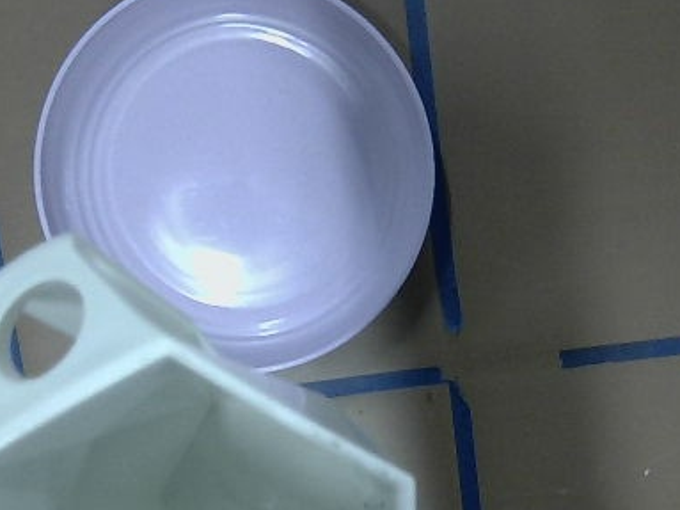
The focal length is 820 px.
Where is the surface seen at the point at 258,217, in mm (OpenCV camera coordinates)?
(-43, -19, 430)

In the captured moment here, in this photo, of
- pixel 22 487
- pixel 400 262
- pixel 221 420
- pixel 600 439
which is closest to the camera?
pixel 22 487

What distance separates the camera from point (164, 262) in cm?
43.2

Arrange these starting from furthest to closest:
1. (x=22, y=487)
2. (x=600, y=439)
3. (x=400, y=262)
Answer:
(x=600, y=439)
(x=400, y=262)
(x=22, y=487)

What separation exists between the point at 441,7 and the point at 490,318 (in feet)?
0.53

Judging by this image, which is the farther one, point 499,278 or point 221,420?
point 499,278

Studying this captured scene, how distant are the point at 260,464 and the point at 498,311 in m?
0.25

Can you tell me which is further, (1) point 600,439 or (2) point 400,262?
(1) point 600,439

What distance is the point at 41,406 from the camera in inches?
5.28

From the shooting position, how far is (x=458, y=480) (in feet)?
1.47

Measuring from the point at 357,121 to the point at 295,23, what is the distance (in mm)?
56

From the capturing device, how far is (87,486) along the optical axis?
173mm

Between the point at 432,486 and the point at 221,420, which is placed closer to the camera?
the point at 221,420

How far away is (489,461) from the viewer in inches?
17.59

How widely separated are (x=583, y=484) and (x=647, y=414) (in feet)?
0.17

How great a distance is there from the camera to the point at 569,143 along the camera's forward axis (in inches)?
16.82

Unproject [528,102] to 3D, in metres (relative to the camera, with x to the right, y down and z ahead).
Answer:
(0.097, -0.078, 0.425)

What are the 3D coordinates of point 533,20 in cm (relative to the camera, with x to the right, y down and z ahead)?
(9.8, -11.8, 42.1)

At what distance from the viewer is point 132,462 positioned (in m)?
0.19

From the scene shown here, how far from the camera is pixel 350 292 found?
1.405 feet

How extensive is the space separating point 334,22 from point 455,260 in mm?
135

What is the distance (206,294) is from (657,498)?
0.889 ft

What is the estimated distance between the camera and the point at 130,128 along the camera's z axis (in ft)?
1.40
